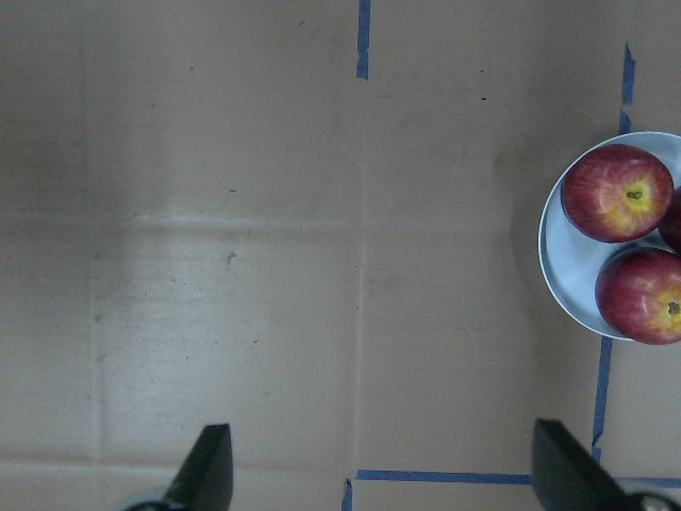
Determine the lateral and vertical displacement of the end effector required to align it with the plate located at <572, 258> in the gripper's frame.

19.5 centimeters to the right / 2.9 centimeters up

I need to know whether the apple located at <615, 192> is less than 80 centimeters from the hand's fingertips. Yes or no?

yes

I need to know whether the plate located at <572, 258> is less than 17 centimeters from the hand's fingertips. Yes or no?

no

